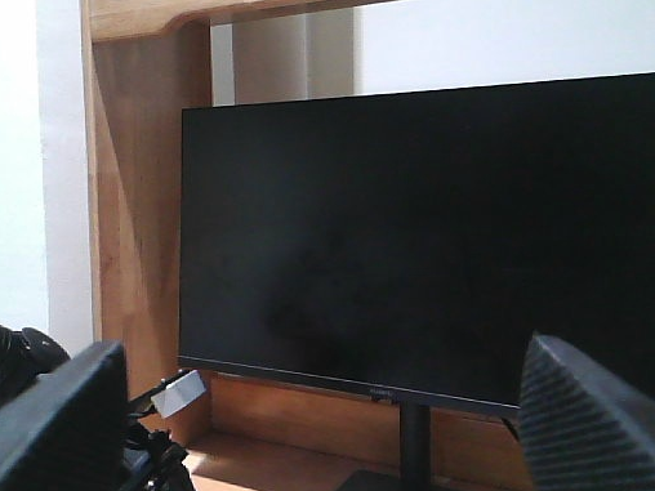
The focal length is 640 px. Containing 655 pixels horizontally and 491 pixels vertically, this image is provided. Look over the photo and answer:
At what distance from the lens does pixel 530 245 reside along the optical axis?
1.985ft

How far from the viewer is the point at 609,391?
0.095 m

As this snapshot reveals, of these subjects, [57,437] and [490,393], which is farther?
[490,393]

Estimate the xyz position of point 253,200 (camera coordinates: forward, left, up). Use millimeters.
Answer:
(733, 86, 53)

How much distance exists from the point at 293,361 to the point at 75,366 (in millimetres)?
626

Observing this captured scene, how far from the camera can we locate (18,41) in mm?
760

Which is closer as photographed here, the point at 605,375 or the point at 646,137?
the point at 605,375

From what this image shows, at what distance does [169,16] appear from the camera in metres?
0.696

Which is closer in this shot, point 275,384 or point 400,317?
point 400,317

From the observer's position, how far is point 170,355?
88.4 cm

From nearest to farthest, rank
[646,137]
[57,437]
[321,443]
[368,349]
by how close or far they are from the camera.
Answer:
[57,437], [646,137], [368,349], [321,443]

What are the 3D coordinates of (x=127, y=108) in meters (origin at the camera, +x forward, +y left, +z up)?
(0.778, 0.248, 0.170)

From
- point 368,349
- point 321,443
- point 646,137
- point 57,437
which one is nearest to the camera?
point 57,437

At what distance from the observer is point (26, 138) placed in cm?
77.4

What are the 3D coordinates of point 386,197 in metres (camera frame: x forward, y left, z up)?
(0.664, -0.062, 0.050)

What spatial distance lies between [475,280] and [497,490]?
0.327 meters

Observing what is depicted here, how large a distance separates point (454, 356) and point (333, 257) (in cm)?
16.5

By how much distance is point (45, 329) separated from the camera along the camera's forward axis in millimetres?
794

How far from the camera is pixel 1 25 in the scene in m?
0.768

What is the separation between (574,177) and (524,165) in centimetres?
4.6

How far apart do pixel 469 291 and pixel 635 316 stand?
0.482 feet

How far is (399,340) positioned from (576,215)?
0.215m

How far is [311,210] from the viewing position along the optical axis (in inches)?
27.63
